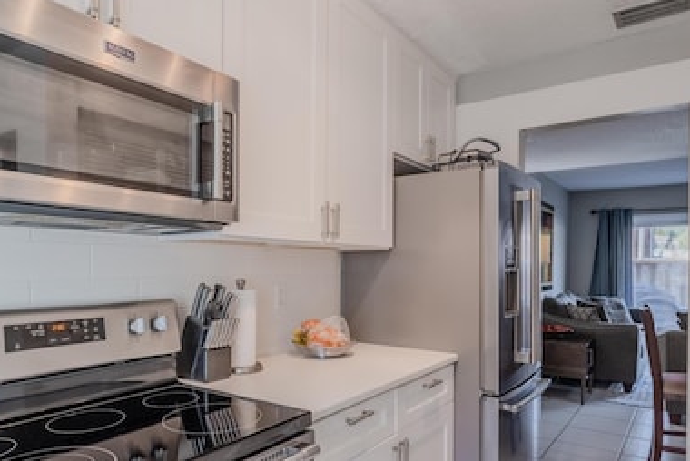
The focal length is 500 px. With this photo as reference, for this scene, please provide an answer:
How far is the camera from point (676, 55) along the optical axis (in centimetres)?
252

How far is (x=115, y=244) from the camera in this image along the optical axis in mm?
1526

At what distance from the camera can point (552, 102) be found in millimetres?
2815

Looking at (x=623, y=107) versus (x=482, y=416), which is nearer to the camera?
(x=482, y=416)

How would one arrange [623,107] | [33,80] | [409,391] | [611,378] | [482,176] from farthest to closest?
[611,378] → [623,107] → [482,176] → [409,391] → [33,80]

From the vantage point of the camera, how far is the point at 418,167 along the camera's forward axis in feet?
8.49

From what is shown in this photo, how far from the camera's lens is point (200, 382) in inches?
62.0

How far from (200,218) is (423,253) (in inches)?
47.1

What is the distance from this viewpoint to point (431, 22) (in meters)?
2.43

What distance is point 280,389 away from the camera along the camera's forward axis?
4.99 ft

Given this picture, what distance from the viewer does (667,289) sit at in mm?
7655

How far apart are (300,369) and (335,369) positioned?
127mm

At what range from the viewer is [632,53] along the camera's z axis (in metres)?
2.63

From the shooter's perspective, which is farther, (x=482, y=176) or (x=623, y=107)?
(x=623, y=107)

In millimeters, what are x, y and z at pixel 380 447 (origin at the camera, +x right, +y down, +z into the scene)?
(116, 721, 1605)

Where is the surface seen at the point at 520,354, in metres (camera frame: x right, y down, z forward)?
(0.78, 0.56, 2.23)

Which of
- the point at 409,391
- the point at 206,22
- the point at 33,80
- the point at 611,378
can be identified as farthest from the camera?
the point at 611,378

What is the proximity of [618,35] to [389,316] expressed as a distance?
182cm

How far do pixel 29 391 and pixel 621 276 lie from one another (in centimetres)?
812

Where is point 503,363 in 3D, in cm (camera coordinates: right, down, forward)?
(67, 57, 209)

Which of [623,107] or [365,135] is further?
[623,107]

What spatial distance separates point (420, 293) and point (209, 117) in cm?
127

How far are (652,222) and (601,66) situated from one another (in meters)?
5.98
